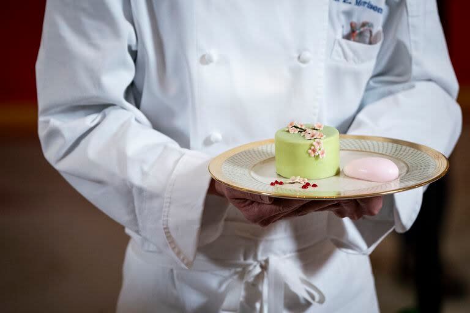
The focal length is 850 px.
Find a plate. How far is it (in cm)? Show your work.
Location: (339, 186)
Edge pixels: (210, 173), (447, 165)
Span in the image = sqrt((447 - 210)^2 + (173 - 165)^2) = 237 px
Real span: about 28.0 cm
Distance from the camera = focal length * real span / span in the image = 850 * 28.0 / 237 = 100.4 cm
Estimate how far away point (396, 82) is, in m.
1.289
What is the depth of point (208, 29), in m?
1.124
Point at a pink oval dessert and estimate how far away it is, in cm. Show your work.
Location: (372, 169)
Edge pixels: (343, 168), (398, 171)
Span in the image = sqrt((398 - 343)^2 + (171 - 168)^2) = 55 px
Real span: about 6.4 cm
Distance from the camera = focal length * real span / span in the image = 850 * 6.4 / 55 = 98.9 cm
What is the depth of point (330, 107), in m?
1.230
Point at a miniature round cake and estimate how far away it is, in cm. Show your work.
Location: (307, 151)
Edge pixels: (275, 149), (339, 152)
Span in the image = sqrt((339 - 275)^2 + (152 - 149)^2) = 64 px
Real span: about 7.8 cm
Distance from the camera = focal length * real span / span in the image = 850 * 7.8 / 64 = 103.6 cm
